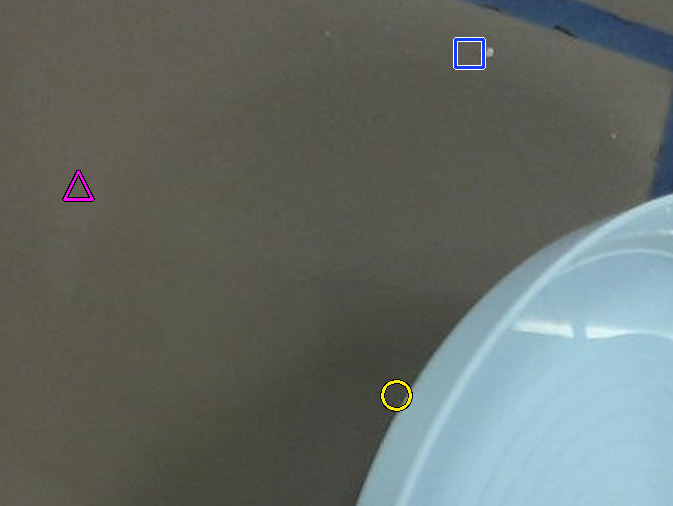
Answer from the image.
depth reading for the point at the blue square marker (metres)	0.213
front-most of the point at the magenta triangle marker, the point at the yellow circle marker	point at the magenta triangle marker
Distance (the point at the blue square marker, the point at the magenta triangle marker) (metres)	0.106
